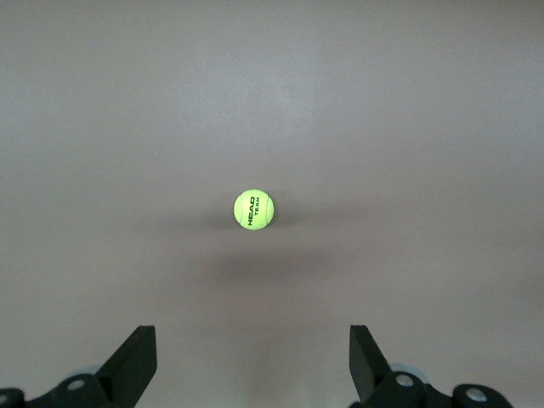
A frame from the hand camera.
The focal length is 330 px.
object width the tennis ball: 64 mm
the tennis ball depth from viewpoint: 520 mm
